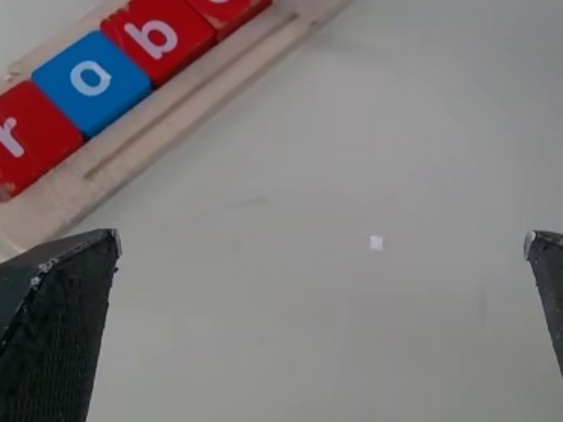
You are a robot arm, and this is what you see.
the depth at the spot at 376,129, in centimeters?
Answer: Looks like 21.9 cm.
Given the tray at 307,0 and the spot at 11,336, return the one closer to the camera.
Answer: The spot at 11,336 is closer.
Less than 50 cm from the camera: is that where the spot at 202,40 is?
Answer: yep
